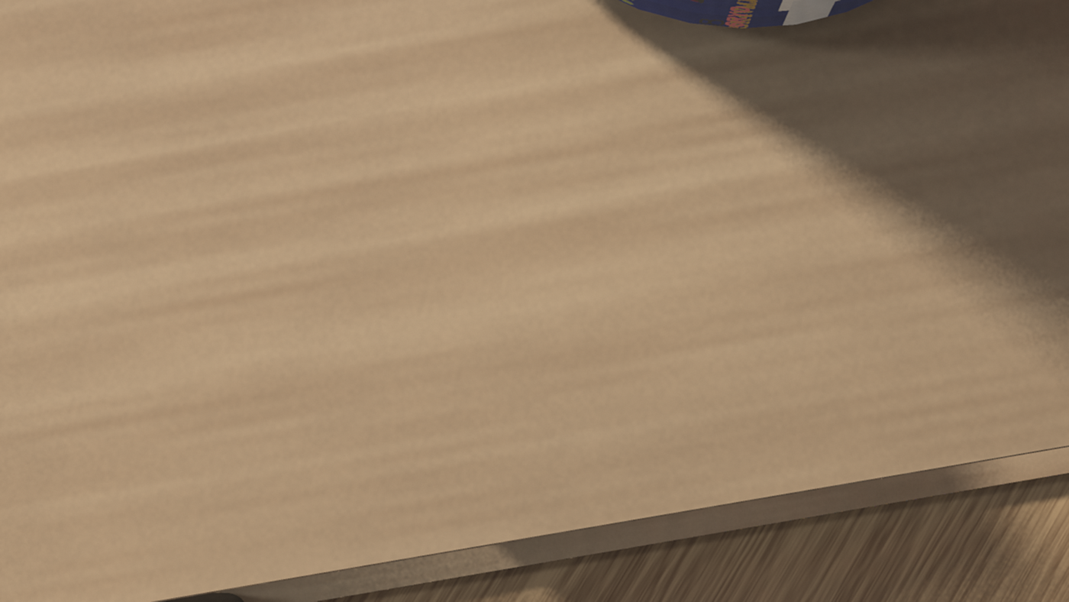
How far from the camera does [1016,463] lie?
0.422m

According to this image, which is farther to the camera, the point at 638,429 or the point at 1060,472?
the point at 1060,472

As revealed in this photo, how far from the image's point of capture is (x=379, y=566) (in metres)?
0.418

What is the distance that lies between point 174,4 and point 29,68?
0.73 inches

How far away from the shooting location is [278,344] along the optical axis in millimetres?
198

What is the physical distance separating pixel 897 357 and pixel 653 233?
1.23 inches

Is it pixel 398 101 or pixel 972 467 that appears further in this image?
pixel 972 467

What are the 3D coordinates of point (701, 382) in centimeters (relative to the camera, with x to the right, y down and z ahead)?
(1.9, 0.9, 19.7)

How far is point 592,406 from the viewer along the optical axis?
197mm

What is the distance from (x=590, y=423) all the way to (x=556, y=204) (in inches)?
1.01

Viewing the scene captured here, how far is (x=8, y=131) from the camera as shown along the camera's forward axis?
202 mm

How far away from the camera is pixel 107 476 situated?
0.196 m

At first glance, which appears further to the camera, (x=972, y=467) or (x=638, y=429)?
(x=972, y=467)

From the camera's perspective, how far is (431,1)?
0.205 m

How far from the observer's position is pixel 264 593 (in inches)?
16.41

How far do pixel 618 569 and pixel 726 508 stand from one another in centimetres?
3.0

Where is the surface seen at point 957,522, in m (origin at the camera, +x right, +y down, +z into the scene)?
(0.103, 0.054, 0.425)

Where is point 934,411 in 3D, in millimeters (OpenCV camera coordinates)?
(45, 12, 197)

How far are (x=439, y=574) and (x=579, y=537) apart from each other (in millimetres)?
35

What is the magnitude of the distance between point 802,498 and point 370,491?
0.792ft

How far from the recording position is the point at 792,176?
20.1cm
